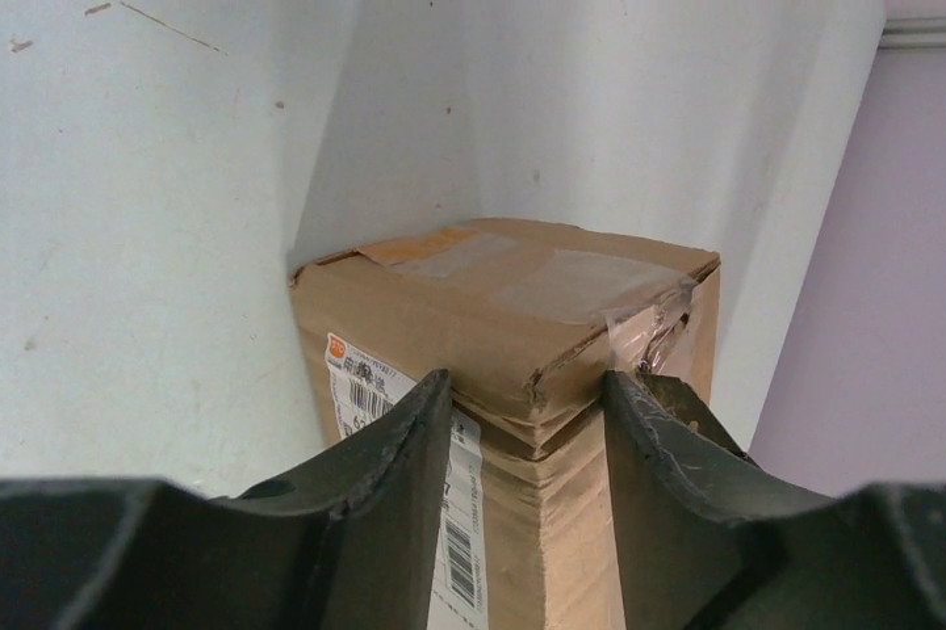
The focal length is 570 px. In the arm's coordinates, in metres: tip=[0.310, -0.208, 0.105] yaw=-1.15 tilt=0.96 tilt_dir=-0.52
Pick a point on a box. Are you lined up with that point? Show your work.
Box: pixel (527, 305)
Going straight down, the gripper lands at: (528, 383)
Offset right in the image ≈ 0.006 m
Offset up in the image ≈ 0.019 m
Image right, in the arm's axes = (cos(yaw), sin(yaw)) = (cos(-1.15), sin(-1.15)) = (0.408, -0.913)
Image up, in the arm's axes = (-sin(yaw), cos(yaw)) = (0.913, 0.408)
Move = offset right × image right + offset up × image up = 0.006 × (0.408, -0.913) + 0.019 × (0.913, 0.408) = (0.020, 0.002) m
New position = tip + move = (0.310, -0.208) + (0.020, 0.002) = (0.330, -0.206) m
Length of the move = √(0.020² + 0.002²) = 0.02010 m
Lined up (within 0.02 m)? 0.02010 ≥ 0.02, so no
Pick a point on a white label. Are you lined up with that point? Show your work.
White label: pixel (368, 386)
Going straight down, the gripper lands at: (528, 383)
Offset right in the image ≈ -0.014 m
Offset up in the image ≈ -0.014 m
Image right, in the arm's axes = (cos(yaw), sin(yaw)) = (cos(-1.15), sin(-1.15)) = (0.408, -0.913)
Image up, in the arm's axes = (-sin(yaw), cos(yaw)) = (0.913, 0.408)
Move = offset right × image right + offset up × image up = -0.014 × (0.408, -0.913) + (-0.014) × (0.913, 0.408) = (-0.018, 0.007) m
New position = tip + move = (0.310, -0.208) + (-0.018, 0.007) = (0.292, -0.201) m
Length of the move = √((-0.018)² + 0.007²) = 0.019 m
Lined up (within 0.02 m)? 0.019 < 0.02, so yes
